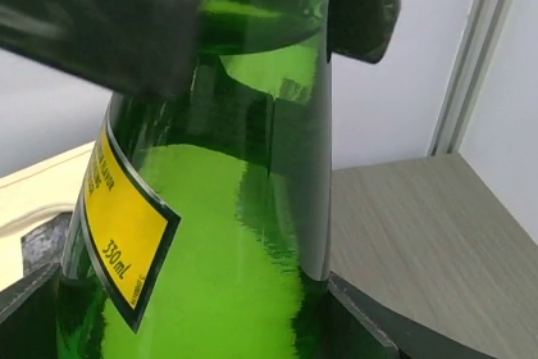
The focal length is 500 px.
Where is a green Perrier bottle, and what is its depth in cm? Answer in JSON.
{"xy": [194, 283], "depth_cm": 9.6}
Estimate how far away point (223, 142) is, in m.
0.087
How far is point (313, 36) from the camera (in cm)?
8.6
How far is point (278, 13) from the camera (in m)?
0.081
